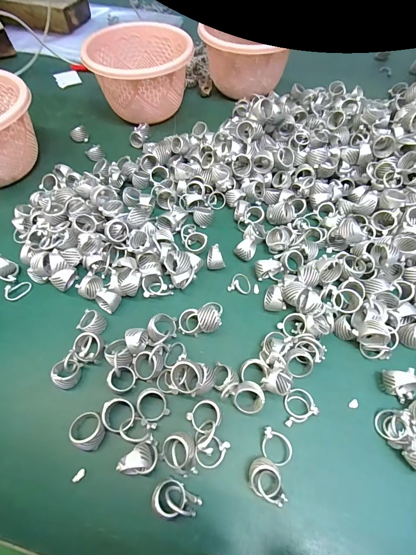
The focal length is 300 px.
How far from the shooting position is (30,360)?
10.36 inches

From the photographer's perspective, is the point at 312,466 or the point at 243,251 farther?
the point at 243,251

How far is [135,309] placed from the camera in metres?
0.30

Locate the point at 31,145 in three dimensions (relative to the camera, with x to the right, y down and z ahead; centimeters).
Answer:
(-22.6, -16.9, 38.3)

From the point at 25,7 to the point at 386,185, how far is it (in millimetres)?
774

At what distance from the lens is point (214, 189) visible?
368 mm

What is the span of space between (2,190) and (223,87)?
1.198 feet

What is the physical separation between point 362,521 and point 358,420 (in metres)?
0.07

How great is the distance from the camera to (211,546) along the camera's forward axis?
7.90 inches

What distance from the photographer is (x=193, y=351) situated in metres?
0.27

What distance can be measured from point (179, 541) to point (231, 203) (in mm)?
312

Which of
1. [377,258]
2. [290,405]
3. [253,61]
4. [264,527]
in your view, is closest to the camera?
[264,527]

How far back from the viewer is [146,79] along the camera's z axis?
389 millimetres

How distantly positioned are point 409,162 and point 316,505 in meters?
0.35

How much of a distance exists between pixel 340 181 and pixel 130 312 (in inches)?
11.32

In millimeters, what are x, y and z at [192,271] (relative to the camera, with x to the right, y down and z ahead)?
(-15, -6, 290)

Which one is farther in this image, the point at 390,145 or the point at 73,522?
the point at 390,145

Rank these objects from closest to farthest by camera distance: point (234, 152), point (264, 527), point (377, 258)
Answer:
1. point (264, 527)
2. point (377, 258)
3. point (234, 152)

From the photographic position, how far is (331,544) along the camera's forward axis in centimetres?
20.1

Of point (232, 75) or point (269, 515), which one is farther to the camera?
point (232, 75)

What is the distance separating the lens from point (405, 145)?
0.35 meters

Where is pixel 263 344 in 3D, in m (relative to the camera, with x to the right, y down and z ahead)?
(0.049, 0.059, 0.263)

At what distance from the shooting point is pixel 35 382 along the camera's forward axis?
0.25m
